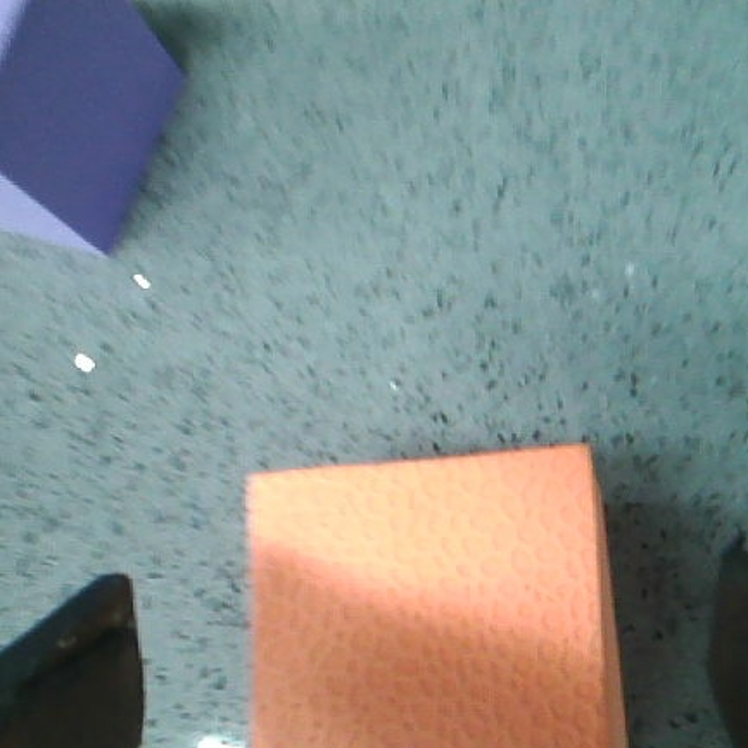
Input: Reading the picture downward from its upper edge, which comes last, the orange block @ 439,676 or the purple block @ 12,109?
Output: the orange block
Input: Suppose both were swapped for identical balls at the same spots. Which ball would appear tinier, the purple block @ 12,109 or the orange block @ 439,676?
Output: the purple block
Input: Would the purple block @ 12,109 mostly fit inside a crop of the image's right half?
Output: no
Input: In a 180-degree rotated copy of this photo, is the gripper to the right of the purple block @ 12,109?
Output: no
